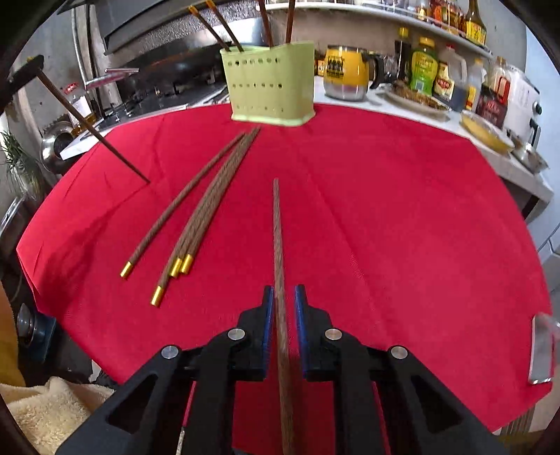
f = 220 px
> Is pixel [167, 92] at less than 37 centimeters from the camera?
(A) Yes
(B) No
B
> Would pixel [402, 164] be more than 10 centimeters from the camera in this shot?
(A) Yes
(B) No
A
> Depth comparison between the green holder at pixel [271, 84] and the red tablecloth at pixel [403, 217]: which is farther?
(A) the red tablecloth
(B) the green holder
B
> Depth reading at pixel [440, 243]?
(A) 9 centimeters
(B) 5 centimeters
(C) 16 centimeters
C
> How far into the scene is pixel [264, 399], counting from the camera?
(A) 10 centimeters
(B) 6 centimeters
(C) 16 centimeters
A
